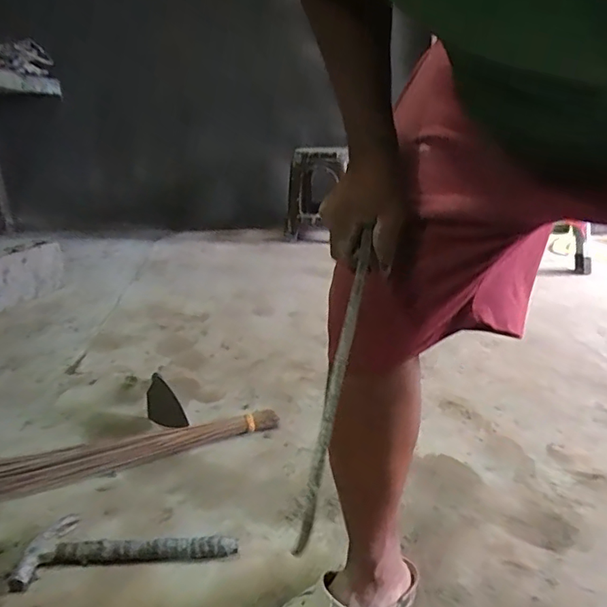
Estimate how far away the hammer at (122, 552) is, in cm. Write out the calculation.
Edge pixels: (7, 581), (237, 542)
Physical size across the line of sight ≈ 38.6 cm
Apparent size = √((237 - 7)² + (581 - 542)²) = 233 px
Focal length ≈ 500 px
Depth = focal length × physical size / apparent size = 500 × 38.6 / 233 = 82.8 cm
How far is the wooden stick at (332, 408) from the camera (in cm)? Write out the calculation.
Edge pixels: (369, 228), (299, 555)
Physical size across the line of sight ≈ 28.6 cm
Apparent size = √((369 - 299)² + (555 - 228)²) = 334 px
Depth = focal length × physical size / apparent size = 500 × 28.6 / 334 = 42.8 cm
